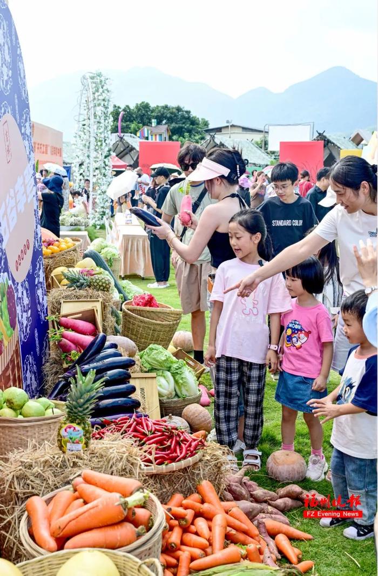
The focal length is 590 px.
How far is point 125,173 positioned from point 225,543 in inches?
551

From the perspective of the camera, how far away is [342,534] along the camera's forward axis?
3498 millimetres

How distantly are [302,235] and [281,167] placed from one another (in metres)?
0.78

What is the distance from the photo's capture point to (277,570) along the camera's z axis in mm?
2502

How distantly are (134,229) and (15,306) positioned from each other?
917cm

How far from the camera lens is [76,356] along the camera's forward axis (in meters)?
4.59

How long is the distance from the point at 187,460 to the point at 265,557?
0.64m

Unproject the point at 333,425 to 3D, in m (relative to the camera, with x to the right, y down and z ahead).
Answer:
(0.87, 0.83, 3.51)

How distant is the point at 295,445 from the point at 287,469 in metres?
0.66

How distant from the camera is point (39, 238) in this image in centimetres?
512

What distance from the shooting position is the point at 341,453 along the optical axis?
11.5ft

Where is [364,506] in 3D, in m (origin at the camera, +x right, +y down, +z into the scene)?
(1.03, 1.28, 3.43)

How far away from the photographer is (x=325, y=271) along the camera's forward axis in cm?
569

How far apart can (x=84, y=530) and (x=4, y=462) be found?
0.93 m

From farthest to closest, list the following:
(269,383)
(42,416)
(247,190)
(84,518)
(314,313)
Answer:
1. (247,190)
2. (269,383)
3. (314,313)
4. (42,416)
5. (84,518)

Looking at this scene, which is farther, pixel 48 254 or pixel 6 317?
pixel 48 254

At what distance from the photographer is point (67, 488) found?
2.38 meters

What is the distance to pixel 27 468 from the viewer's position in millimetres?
2588

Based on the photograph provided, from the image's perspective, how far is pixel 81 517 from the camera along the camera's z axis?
2051 millimetres

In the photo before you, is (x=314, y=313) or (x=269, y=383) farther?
(x=269, y=383)

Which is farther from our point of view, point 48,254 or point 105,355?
point 48,254

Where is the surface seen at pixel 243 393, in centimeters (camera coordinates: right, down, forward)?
(41, 81, 448)

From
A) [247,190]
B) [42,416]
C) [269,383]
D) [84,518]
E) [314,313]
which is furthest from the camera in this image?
[247,190]
